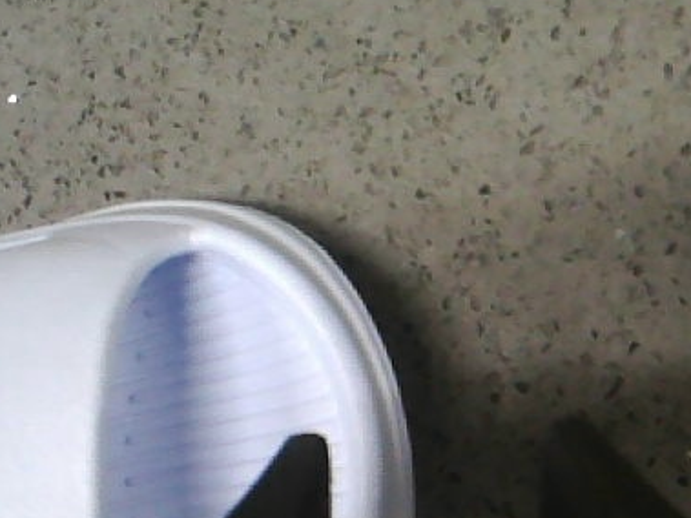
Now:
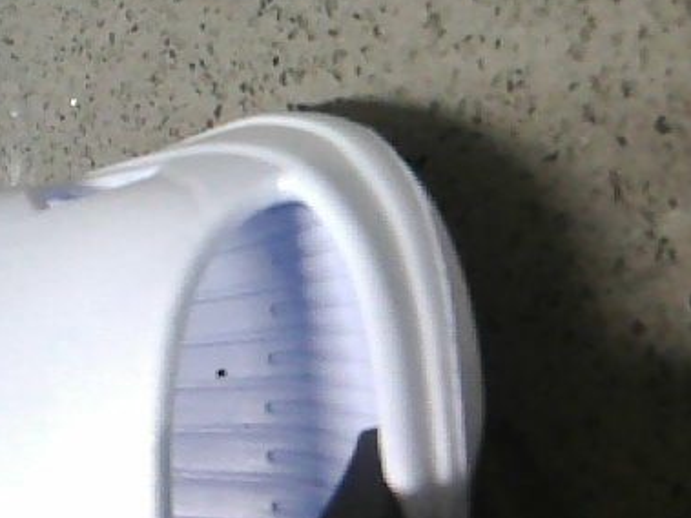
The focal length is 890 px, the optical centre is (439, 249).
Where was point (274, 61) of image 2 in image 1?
[93, 157]
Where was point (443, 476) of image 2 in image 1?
moved
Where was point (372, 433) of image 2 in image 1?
moved
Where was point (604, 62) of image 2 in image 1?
[378, 154]
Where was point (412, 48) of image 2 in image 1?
[227, 146]
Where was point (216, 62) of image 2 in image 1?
[29, 160]
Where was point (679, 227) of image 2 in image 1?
[433, 257]
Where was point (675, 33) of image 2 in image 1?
[426, 136]
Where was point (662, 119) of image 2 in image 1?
[420, 189]
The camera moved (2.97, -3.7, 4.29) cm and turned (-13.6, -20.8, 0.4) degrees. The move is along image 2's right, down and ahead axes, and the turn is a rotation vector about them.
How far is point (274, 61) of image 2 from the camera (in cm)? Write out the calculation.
In image 1: (93, 157)
Lens distortion: small
Corrected for the turn = (93, 157) rotated by (13.6, 20.8, -0.4) degrees = (424, -52)
Disparity in x = 424 - 274 = 150 px
Pixels from centre = 424 - 439 = -15 px
Depth = (focal length · move right - pixels from centre · move ahead) / disparity = (890 · 2.97 - (-15) · 4.29) / 150 = (2643.3 - (-64.35)) / 150 = 2707.65 / 150 = 18.1 cm
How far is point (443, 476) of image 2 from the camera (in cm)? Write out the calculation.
In image 1: it moved, so can't triangulate
Depth ≈ 9.7 cm
